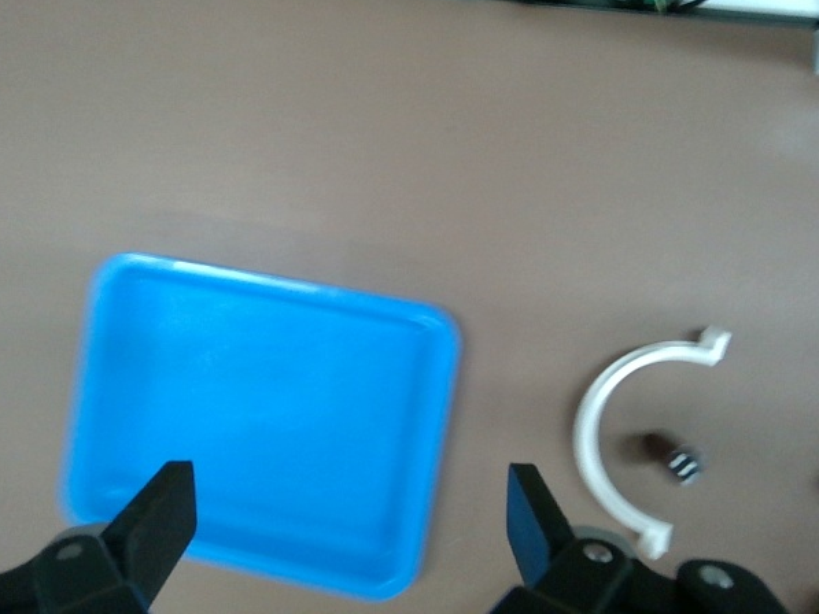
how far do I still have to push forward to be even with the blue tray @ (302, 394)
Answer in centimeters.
32.4 cm
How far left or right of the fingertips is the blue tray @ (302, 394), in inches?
2.6 in left
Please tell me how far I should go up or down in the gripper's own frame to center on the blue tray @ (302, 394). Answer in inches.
2.4 in down
